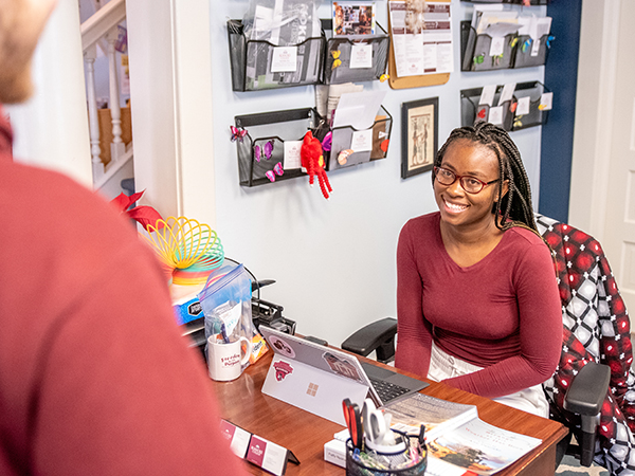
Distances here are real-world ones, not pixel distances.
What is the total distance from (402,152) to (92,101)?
3.81 ft

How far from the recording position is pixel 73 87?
6.02 ft

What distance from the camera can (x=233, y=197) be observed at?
221cm

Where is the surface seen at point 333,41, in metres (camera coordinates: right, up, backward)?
(0.05, 0.62, -2.31)

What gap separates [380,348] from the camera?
2099 millimetres

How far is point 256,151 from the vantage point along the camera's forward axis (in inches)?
85.6

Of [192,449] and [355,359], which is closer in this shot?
[192,449]

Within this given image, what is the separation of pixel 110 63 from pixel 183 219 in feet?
2.97

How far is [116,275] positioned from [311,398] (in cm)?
115

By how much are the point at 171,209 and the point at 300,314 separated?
656 millimetres

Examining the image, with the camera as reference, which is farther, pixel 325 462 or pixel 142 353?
pixel 325 462

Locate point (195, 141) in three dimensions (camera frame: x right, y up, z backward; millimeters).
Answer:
(-341, 270, -2042)

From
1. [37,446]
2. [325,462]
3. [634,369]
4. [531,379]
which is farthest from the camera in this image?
[634,369]

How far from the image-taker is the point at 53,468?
416 millimetres

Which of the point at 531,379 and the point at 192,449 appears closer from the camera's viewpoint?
the point at 192,449

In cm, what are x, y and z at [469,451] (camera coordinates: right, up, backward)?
(28, -39, -133)

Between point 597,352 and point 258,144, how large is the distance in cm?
115

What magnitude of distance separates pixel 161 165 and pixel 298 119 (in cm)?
48

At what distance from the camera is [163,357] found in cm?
44

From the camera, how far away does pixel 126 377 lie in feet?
1.37

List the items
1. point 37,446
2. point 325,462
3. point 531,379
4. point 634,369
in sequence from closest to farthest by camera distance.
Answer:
point 37,446 → point 325,462 → point 531,379 → point 634,369

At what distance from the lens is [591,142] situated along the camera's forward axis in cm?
348

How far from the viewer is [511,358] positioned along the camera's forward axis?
5.95ft
